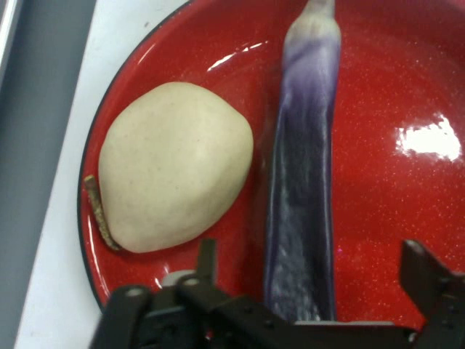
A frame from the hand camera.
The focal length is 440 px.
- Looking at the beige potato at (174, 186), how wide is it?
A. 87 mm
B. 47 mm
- A.
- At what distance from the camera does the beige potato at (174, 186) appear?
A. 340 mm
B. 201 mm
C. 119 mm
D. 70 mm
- B.
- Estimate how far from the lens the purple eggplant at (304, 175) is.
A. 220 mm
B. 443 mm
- A.
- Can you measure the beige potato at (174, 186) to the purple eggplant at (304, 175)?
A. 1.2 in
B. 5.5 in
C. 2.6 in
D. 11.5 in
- C.
